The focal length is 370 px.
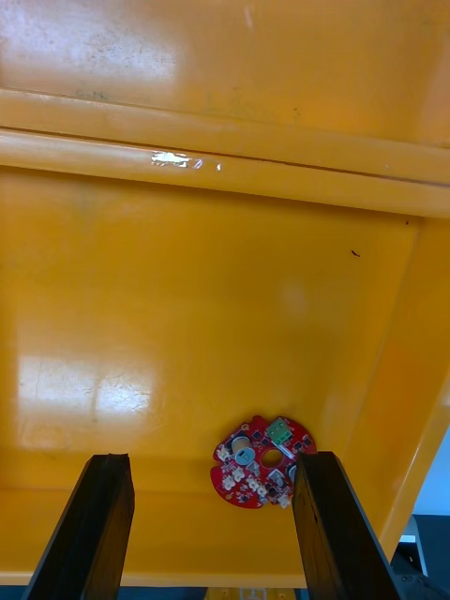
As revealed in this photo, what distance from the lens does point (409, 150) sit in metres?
0.17

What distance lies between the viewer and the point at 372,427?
0.29 m

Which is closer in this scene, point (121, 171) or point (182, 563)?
point (121, 171)

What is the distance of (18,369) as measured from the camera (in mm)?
271

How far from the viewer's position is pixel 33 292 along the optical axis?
0.25m

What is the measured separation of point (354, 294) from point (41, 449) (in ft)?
0.91

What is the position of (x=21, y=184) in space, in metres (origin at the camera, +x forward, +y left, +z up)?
(0.223, 0.119, 0.065)

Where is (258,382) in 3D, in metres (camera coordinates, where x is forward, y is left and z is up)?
(0.287, -0.033, -0.072)

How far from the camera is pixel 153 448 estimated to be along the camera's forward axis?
30.4cm

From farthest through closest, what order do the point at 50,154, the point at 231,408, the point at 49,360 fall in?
the point at 231,408
the point at 49,360
the point at 50,154

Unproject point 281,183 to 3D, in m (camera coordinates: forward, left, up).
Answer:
(0.171, -0.030, 0.050)

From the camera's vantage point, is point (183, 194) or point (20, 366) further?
point (20, 366)

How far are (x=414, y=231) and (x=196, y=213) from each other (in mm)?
150

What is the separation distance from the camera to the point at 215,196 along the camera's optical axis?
0.765ft

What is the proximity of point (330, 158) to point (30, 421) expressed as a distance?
0.932 ft

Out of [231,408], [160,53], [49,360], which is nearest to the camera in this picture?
[160,53]

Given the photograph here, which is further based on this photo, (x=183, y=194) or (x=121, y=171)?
(x=183, y=194)

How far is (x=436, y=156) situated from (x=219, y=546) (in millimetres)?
314

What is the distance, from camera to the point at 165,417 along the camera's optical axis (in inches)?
11.55

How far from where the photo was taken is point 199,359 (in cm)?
27.6

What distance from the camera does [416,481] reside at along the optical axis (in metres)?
0.25

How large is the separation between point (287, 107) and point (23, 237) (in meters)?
0.18

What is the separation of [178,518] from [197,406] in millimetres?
104
